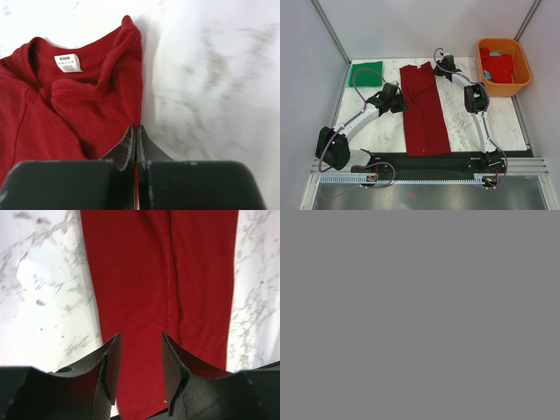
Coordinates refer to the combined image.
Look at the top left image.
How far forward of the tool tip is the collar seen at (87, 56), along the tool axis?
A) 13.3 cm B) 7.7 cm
B
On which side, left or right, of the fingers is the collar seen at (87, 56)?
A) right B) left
B
